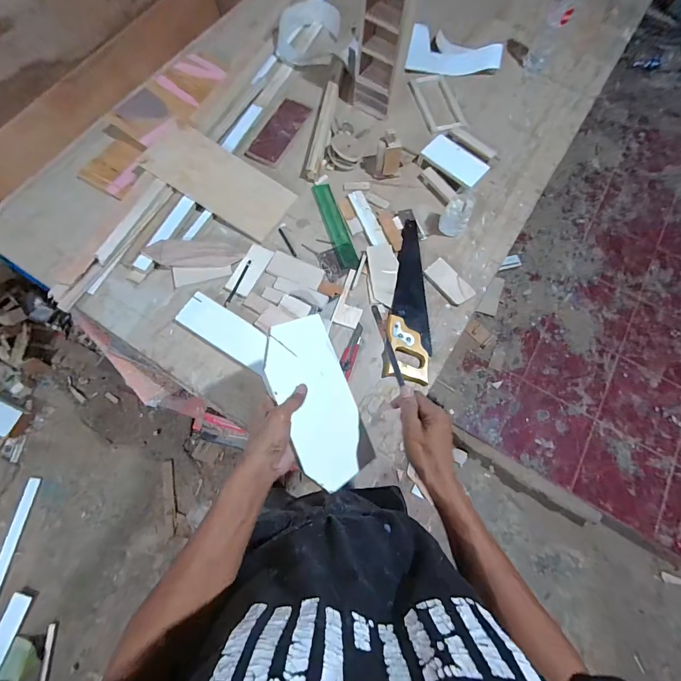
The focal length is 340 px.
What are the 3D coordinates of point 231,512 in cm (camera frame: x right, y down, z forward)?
(-12.3, 19.4, 38.4)

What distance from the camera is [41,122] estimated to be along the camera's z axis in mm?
1065

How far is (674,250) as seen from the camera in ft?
5.30

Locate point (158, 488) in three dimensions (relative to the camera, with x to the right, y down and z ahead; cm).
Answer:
(-72.7, 59.3, 136.1)

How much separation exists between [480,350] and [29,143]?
5.646ft

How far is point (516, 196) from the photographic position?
36.56 inches

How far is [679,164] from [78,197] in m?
2.79

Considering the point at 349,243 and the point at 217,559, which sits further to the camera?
the point at 349,243

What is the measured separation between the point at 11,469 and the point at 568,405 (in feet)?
7.25

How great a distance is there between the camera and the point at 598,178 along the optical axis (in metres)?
1.77

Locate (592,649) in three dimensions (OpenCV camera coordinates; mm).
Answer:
(895, 1095, 1208)

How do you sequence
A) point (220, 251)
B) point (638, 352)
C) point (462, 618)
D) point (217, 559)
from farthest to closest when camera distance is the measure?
point (638, 352) → point (220, 251) → point (217, 559) → point (462, 618)

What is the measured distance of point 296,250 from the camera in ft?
2.75

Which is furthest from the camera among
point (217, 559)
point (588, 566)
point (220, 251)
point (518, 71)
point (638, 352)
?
point (638, 352)

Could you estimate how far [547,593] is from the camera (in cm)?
122.8

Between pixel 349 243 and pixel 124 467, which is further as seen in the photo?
pixel 124 467

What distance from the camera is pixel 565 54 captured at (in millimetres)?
1145

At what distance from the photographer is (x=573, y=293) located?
1.51 metres

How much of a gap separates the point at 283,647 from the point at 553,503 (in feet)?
4.53

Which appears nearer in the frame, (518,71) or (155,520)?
(518,71)

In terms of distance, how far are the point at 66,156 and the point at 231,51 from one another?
56.7cm

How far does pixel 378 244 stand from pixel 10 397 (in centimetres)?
159.6

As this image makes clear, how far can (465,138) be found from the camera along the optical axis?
95.8cm
